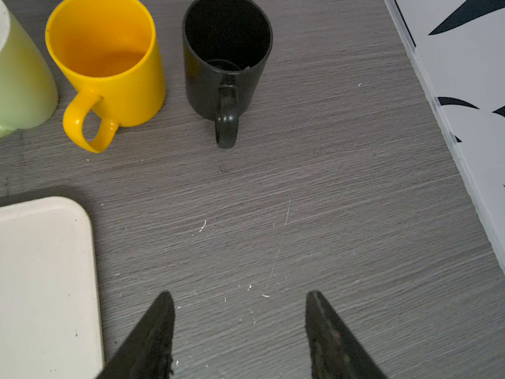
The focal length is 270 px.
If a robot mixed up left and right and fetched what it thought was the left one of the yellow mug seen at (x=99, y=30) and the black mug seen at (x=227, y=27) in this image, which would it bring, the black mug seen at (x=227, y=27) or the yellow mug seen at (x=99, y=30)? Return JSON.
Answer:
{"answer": "the black mug"}
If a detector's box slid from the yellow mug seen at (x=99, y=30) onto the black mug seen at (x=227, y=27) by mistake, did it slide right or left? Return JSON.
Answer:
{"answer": "right"}
